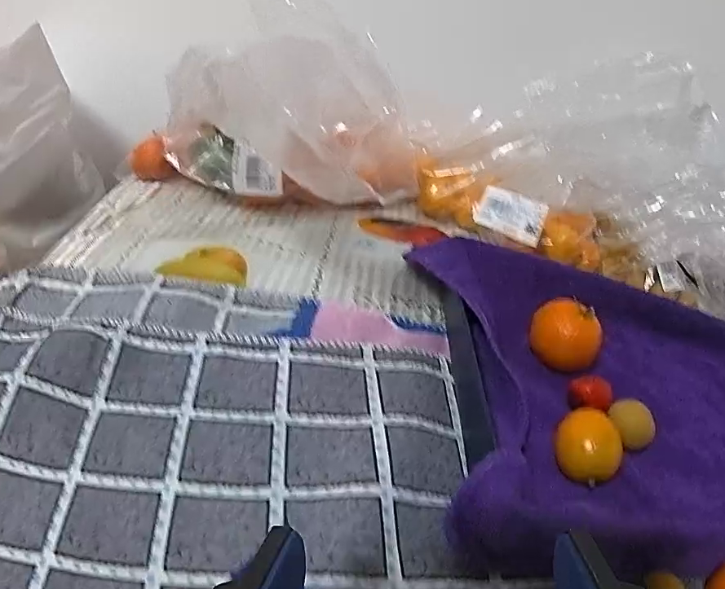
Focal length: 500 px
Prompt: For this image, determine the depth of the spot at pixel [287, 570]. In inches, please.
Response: 3.7in.

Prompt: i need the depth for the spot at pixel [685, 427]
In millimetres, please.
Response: 256mm.

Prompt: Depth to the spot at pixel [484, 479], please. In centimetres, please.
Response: 16.0cm.

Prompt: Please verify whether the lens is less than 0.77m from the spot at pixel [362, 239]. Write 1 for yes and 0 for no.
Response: 1

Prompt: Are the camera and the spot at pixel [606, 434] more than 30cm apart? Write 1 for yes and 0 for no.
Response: 0

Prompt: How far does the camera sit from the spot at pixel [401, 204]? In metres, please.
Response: 0.427m.

